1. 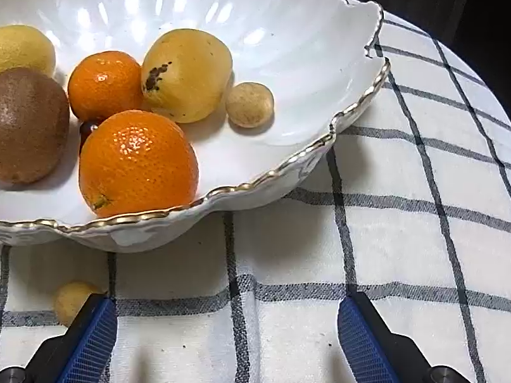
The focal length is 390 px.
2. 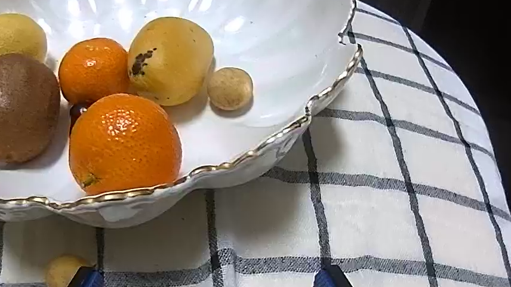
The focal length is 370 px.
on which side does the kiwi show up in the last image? left
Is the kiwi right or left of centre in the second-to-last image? left
